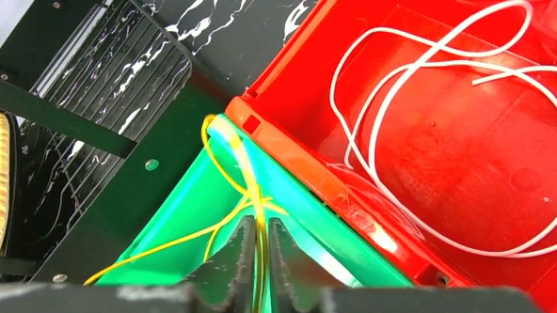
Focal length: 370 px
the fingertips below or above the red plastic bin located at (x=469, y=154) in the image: Below
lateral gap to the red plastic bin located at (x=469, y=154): Right: 0.102 m
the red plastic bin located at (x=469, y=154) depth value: 0.178 m
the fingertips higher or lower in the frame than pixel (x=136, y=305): Higher
